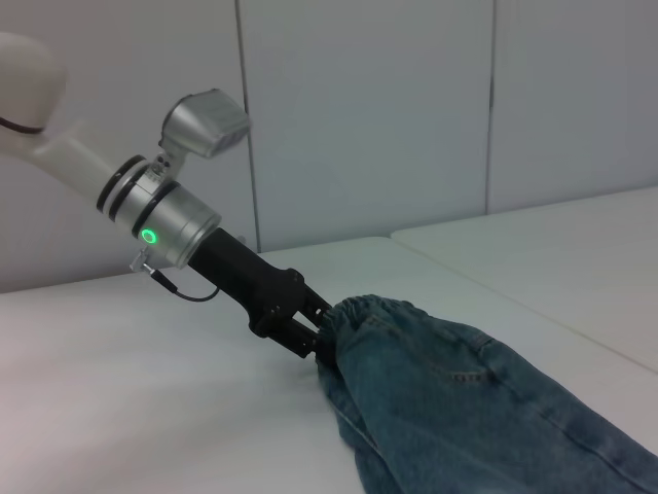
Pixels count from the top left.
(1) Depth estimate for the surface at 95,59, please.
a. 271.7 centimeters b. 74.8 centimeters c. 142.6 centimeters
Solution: b
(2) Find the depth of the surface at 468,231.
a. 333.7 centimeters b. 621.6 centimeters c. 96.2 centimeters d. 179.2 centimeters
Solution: c
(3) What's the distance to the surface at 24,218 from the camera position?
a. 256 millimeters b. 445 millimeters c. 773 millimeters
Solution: c
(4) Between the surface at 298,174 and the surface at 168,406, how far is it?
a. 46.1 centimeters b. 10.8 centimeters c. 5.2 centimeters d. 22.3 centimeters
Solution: a
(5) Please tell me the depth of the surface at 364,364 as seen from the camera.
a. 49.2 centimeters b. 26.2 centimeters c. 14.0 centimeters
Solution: a
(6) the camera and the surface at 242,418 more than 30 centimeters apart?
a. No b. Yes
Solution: b
